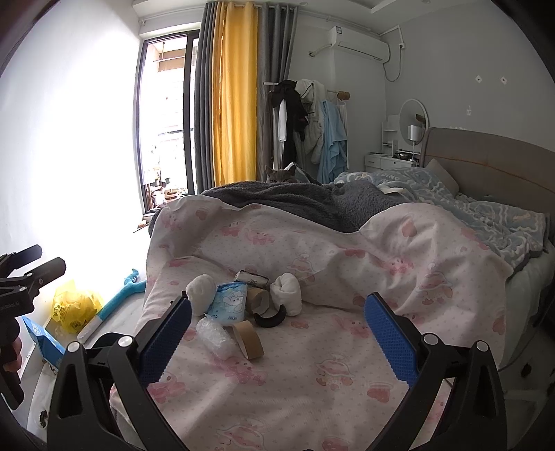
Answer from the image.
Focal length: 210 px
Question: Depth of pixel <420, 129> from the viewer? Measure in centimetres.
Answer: 162.0

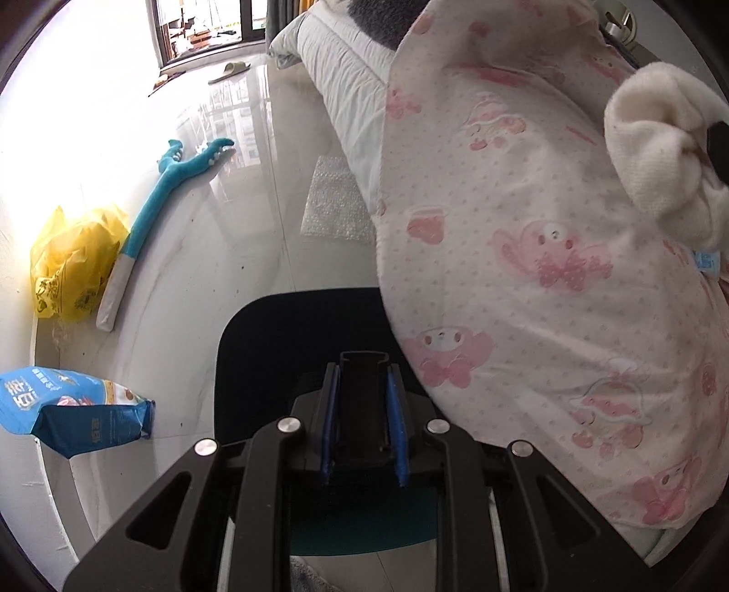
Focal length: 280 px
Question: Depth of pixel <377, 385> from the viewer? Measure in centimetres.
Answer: 10.9

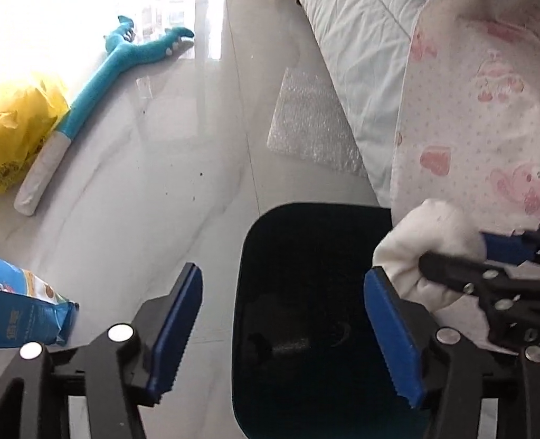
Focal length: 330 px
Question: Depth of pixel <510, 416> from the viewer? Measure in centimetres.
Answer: 5.4

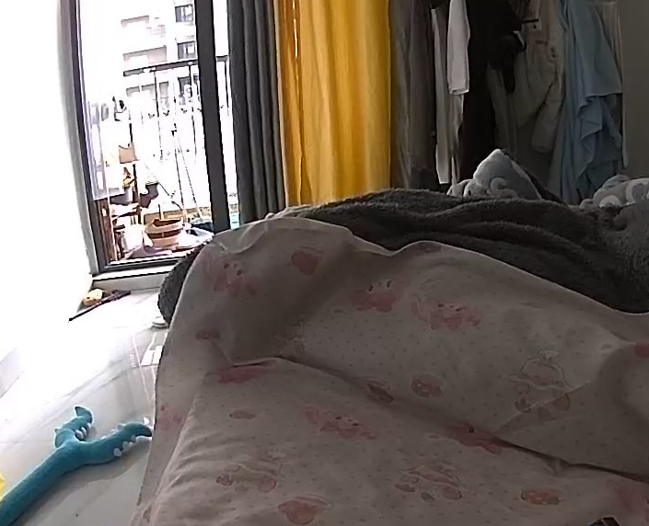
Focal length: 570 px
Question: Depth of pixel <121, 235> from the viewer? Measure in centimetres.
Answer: 295.6

